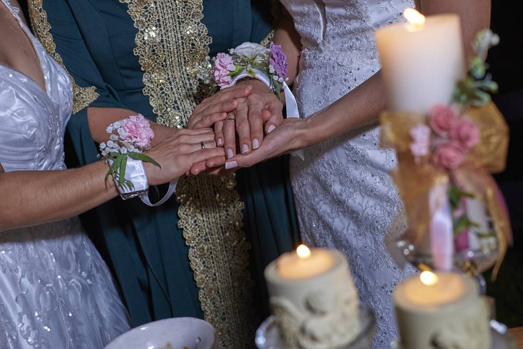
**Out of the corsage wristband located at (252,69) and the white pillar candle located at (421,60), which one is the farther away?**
corsage wristband

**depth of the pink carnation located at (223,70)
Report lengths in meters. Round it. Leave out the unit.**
1.3

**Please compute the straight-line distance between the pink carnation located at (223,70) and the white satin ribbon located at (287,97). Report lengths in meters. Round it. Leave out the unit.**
0.1

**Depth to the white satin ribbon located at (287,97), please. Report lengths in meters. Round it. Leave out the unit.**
1.3

